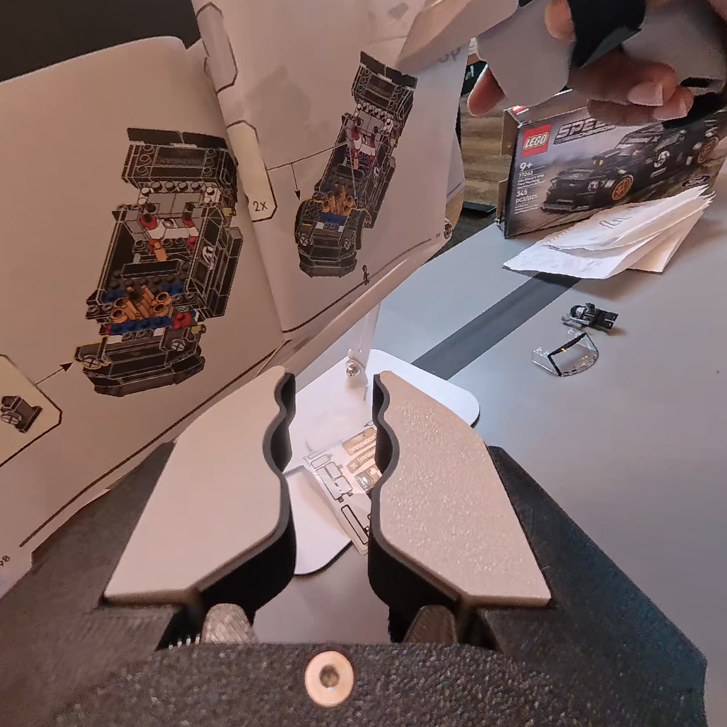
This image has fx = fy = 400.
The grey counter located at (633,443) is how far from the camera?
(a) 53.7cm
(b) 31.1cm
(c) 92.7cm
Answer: (b)
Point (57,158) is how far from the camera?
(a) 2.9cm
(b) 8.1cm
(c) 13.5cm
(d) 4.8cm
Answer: (c)
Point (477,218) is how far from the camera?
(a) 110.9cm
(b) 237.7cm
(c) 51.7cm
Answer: (b)
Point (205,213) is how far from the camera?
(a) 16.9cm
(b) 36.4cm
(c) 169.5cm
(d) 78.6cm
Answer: (a)
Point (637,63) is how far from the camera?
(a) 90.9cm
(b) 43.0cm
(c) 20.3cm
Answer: (c)
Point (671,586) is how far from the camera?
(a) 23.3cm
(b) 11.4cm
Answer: (a)
